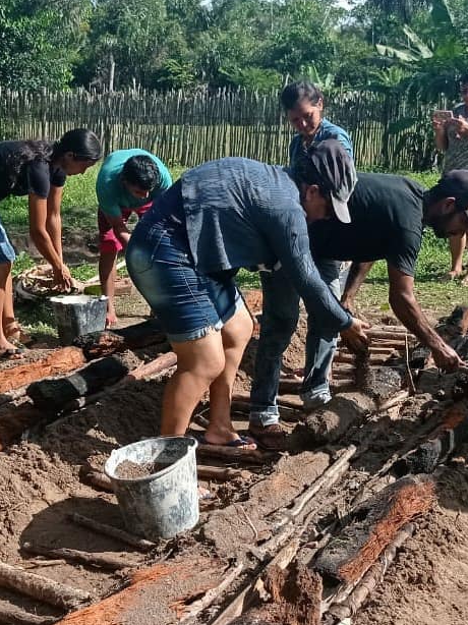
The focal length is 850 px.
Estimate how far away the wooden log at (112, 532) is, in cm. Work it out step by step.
Endpoints: (69, 516), (154, 549)
Physical span ≈ 41.5 cm
Apparent span = sqrt((154 - 69)^2 + (549 - 516)^2) = 91 px
Distance = focal length * physical span / apparent span = 850 * 41.5 / 91 = 387.6 cm
